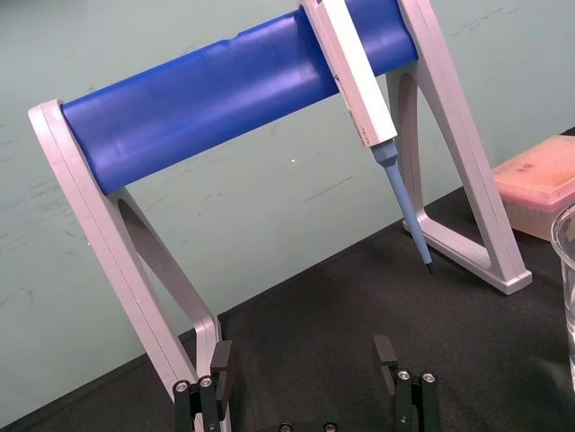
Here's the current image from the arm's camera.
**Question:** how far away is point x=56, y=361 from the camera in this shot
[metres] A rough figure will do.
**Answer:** Close to 0.69 m.

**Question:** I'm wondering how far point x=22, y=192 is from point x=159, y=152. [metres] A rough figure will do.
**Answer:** Straight line: 0.46 m.

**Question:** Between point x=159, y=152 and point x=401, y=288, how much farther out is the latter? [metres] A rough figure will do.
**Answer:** By about 0.07 m.

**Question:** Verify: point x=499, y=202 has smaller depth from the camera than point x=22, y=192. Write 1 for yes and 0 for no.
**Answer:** 1

